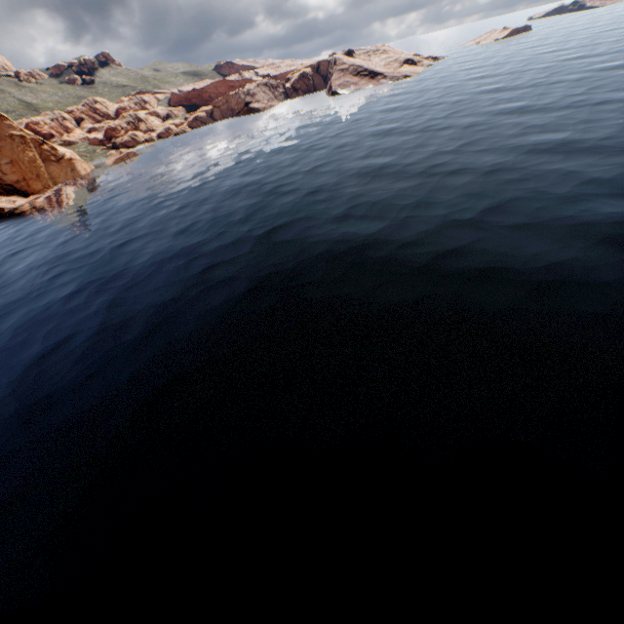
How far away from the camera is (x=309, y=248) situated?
1120 inches

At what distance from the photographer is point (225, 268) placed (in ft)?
94.1

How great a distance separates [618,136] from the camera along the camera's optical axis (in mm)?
33469

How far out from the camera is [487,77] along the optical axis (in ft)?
247

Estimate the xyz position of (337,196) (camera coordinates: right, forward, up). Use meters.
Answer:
(3.03, 36.59, 13.55)

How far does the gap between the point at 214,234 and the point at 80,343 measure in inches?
680

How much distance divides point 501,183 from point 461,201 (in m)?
5.04

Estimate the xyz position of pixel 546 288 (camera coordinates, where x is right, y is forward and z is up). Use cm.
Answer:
(1406, 1870, 143)

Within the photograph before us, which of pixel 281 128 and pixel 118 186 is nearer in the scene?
pixel 118 186

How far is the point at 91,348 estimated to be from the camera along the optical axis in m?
23.4

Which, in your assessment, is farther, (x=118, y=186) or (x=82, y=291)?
(x=118, y=186)

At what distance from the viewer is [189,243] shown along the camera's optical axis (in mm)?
34781

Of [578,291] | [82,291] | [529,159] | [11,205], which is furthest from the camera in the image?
[11,205]

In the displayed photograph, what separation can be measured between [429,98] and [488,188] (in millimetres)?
53839

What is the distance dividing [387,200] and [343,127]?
138 ft

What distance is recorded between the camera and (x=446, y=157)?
39188 mm

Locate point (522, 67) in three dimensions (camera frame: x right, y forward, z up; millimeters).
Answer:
(51097, 75875, 59396)

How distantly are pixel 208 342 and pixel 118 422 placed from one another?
22.0 ft

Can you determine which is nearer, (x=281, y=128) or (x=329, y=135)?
(x=329, y=135)

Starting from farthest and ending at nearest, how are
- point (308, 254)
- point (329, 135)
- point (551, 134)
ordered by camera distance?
1. point (329, 135)
2. point (551, 134)
3. point (308, 254)

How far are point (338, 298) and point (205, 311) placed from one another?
10.4 metres

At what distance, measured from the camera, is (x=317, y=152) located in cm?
5384

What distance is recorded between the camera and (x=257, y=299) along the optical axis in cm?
2388
